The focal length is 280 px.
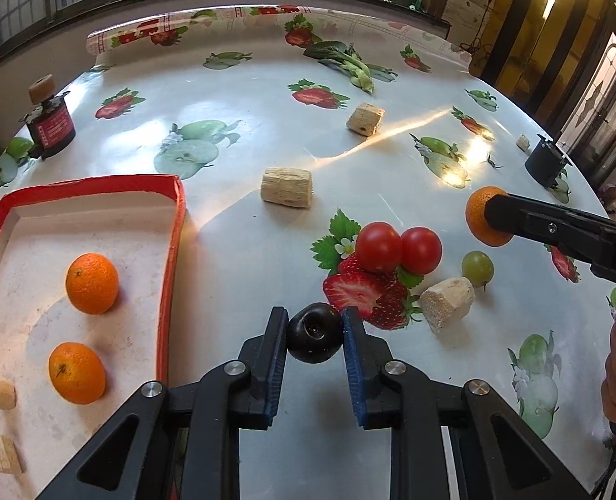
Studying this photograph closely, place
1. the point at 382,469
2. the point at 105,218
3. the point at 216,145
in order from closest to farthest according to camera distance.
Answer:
the point at 382,469, the point at 105,218, the point at 216,145

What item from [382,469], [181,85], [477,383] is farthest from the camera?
[181,85]

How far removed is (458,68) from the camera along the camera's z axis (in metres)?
0.539

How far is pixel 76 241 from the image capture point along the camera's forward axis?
158 mm

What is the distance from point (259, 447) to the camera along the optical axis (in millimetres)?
116

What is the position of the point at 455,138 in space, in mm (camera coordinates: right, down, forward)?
(203, -152, 322)

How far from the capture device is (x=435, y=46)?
49.3 centimetres

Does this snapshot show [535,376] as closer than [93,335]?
No

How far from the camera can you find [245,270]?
0.173 meters

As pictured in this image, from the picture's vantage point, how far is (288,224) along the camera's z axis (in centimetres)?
19.7

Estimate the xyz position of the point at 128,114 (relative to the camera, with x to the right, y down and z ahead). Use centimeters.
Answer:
(-21.9, -16.2, 25.6)

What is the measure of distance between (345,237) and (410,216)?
0.213 ft

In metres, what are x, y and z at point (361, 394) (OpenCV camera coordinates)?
(0.016, 0.043, 0.074)

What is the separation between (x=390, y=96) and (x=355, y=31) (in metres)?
0.249

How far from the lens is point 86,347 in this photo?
0.108 metres

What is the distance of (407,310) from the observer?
173 mm

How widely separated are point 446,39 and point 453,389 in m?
1.608

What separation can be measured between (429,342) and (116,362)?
0.192 m

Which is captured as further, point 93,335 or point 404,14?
point 404,14

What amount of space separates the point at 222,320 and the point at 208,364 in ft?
0.091

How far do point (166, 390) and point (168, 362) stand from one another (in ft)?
0.256

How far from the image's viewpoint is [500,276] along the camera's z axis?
0.201 metres

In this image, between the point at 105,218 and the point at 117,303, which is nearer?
the point at 117,303
